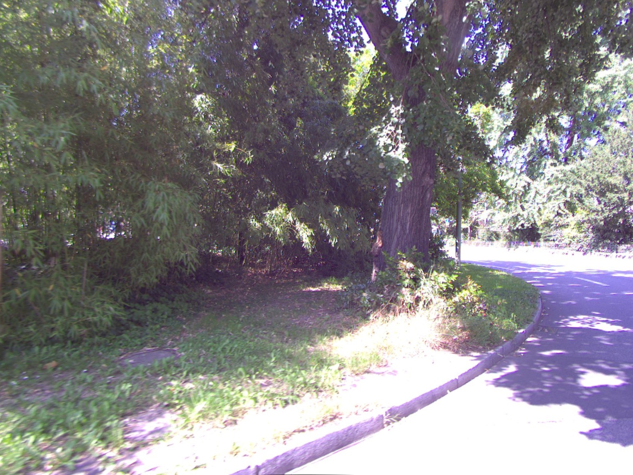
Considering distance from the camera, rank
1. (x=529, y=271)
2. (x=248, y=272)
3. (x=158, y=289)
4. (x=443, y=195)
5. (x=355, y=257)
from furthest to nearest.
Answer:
(x=529, y=271), (x=443, y=195), (x=355, y=257), (x=248, y=272), (x=158, y=289)

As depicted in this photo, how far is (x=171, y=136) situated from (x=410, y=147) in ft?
12.7

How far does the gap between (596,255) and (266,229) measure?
28324mm

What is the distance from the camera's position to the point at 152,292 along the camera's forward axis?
640cm

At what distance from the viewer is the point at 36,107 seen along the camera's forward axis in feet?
12.9

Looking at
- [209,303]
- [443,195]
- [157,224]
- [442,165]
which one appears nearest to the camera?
[157,224]

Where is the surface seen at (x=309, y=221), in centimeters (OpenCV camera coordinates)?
(-18, -36, 886)

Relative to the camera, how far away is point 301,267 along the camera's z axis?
40.4ft

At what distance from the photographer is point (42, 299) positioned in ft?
13.0

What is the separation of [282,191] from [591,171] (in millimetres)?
27408

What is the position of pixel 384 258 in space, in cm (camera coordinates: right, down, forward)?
(108, 32, 628)

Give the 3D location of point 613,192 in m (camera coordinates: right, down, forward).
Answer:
(20.32, -2.92, 27.20)

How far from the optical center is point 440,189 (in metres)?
15.2

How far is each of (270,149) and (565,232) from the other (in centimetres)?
3261

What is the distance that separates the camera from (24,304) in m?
4.15

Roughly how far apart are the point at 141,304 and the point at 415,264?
411 centimetres

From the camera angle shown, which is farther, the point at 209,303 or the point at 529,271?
the point at 529,271

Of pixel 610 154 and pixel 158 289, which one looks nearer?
pixel 158 289

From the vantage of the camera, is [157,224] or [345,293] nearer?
[157,224]

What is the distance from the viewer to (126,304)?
5.20m

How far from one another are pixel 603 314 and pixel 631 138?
2549 centimetres

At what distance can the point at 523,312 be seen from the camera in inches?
282

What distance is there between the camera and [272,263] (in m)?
10.9
